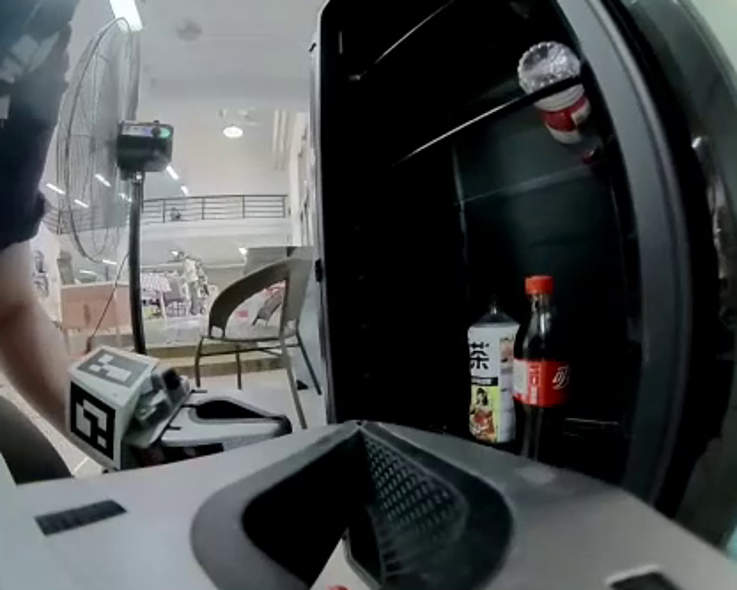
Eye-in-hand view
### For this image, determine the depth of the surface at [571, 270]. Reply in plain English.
The camera depth at the surface at [571, 270] is 368 mm.

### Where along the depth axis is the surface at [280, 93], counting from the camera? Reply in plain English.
Looking through the camera, the surface at [280, 93] is about 2546 mm away.

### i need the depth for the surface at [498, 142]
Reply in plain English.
The surface at [498, 142] is at a depth of 437 mm.

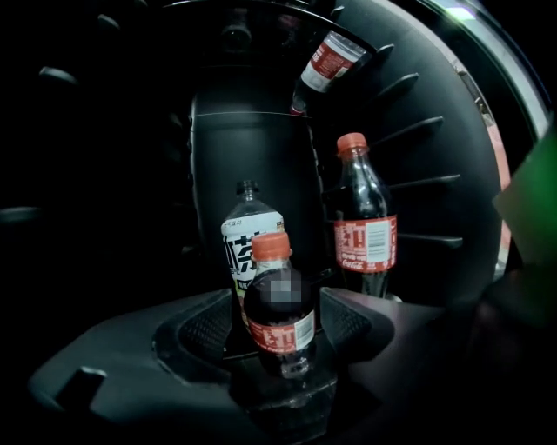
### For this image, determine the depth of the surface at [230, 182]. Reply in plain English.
The camera depth at the surface at [230, 182] is 250 mm.

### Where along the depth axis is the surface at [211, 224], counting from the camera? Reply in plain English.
Looking through the camera, the surface at [211, 224] is about 241 mm away.

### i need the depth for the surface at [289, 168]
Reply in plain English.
The surface at [289, 168] is at a depth of 286 mm.

